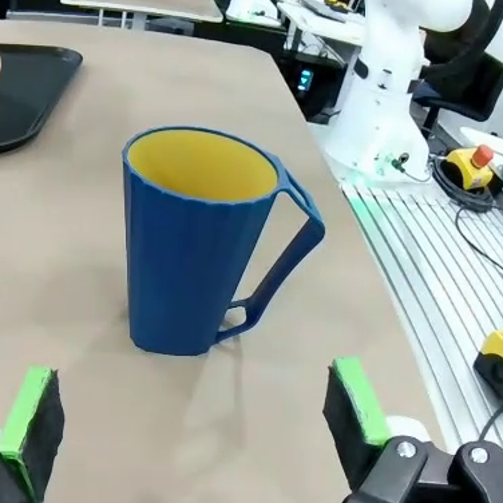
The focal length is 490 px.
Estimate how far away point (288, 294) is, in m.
0.341
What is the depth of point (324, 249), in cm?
39.5
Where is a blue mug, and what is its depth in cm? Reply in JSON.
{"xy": [198, 213], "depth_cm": 20.5}
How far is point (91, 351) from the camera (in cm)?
27.2
